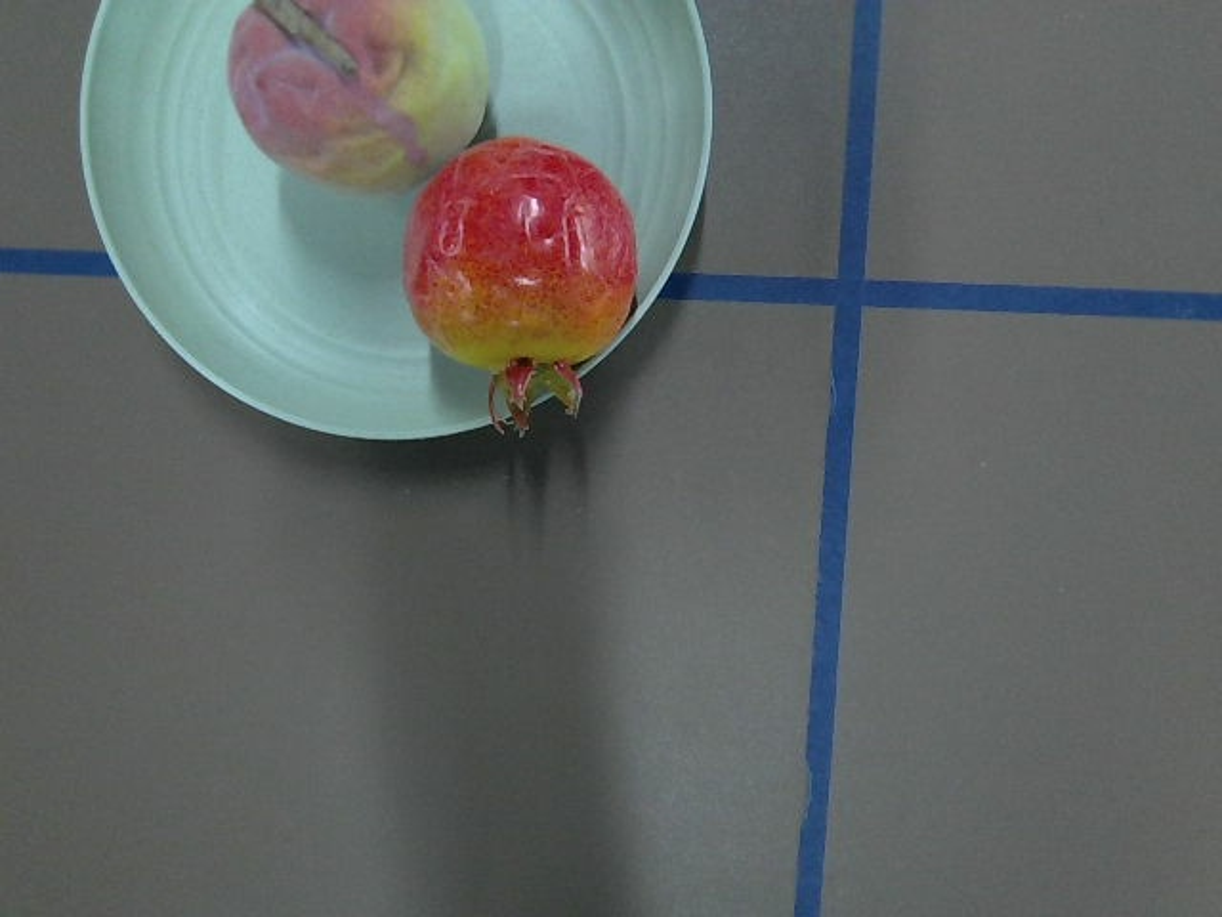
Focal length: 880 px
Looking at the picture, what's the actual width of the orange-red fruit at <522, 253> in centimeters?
7.7 centimetres
